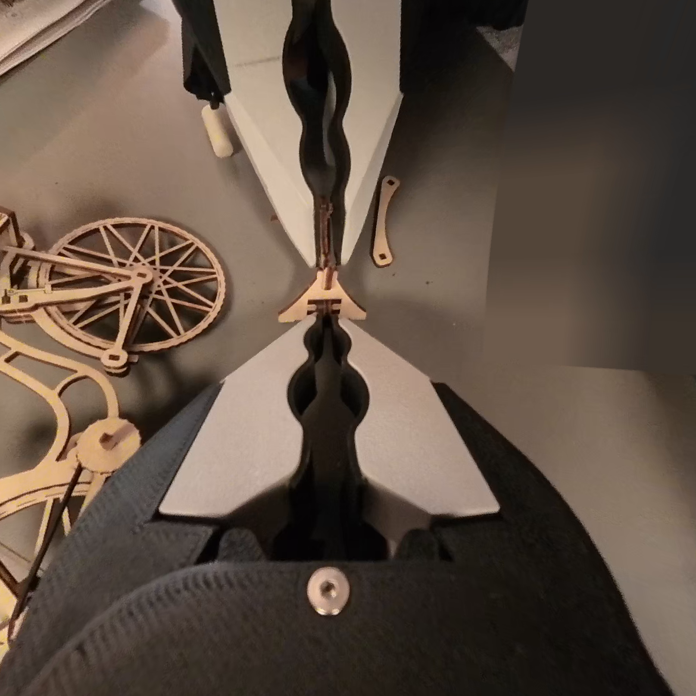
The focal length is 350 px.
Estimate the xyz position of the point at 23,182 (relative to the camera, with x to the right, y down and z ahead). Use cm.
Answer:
(-15.1, -7.7, 15.6)

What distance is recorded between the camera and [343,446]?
14.2 centimetres

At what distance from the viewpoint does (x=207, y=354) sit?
0.476ft

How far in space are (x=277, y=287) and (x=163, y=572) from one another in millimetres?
125

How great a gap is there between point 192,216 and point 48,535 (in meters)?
0.14

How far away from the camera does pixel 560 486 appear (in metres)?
0.15

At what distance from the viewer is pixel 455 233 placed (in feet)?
0.62

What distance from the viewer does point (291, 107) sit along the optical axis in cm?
12.0

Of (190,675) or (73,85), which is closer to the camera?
(190,675)

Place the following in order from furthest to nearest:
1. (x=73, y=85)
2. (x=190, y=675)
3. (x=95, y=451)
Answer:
(x=73, y=85)
(x=95, y=451)
(x=190, y=675)

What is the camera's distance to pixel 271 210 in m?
0.17

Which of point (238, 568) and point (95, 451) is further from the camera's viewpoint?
point (95, 451)

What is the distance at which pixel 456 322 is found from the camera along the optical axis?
17.2 centimetres

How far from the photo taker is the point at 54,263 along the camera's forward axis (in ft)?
0.42

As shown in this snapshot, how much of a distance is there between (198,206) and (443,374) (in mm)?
143

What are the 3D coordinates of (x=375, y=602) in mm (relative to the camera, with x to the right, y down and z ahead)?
(4, 36, 49)

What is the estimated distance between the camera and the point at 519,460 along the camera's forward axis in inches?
3.01

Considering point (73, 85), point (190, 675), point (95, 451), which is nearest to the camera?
point (190, 675)

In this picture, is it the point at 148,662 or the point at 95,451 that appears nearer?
the point at 148,662

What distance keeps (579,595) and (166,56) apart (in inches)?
11.24

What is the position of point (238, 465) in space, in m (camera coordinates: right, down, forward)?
(-0.023, 0.025, 0.072)

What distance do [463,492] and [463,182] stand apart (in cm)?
18.7

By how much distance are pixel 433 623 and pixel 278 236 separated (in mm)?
161
